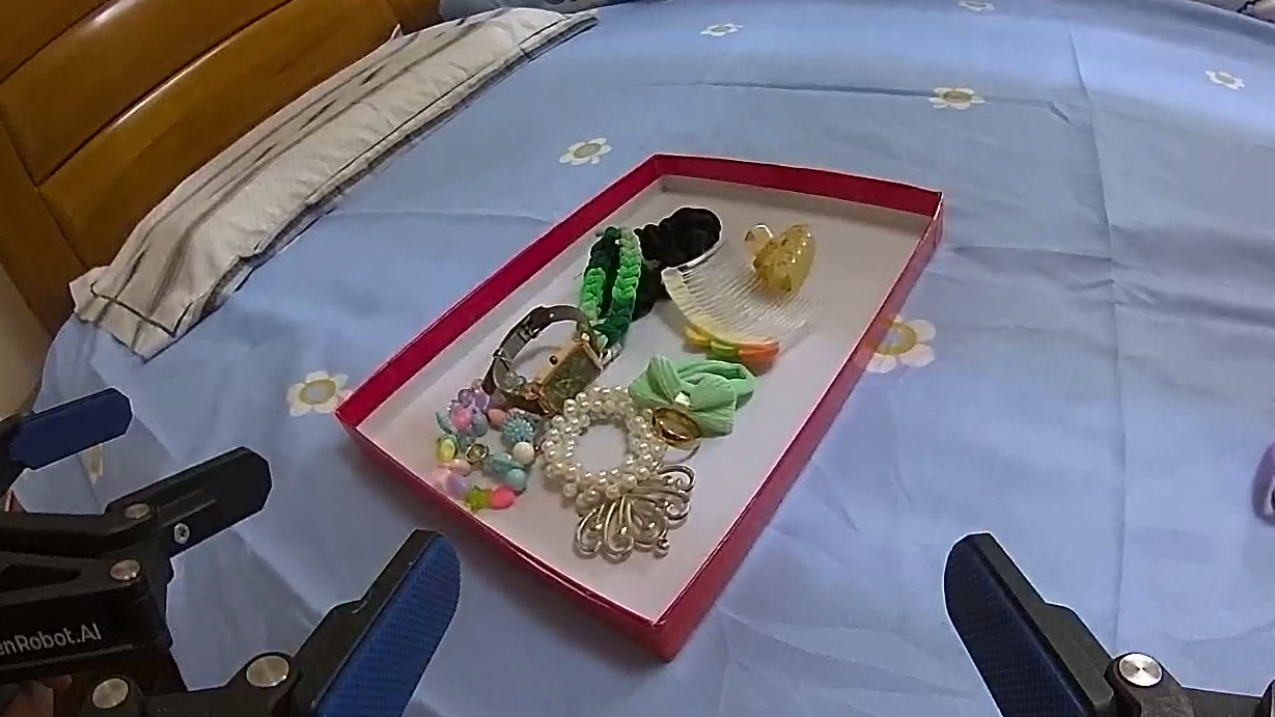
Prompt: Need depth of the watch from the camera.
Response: 29.2 centimetres

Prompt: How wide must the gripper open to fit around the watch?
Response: 5.9 centimetres

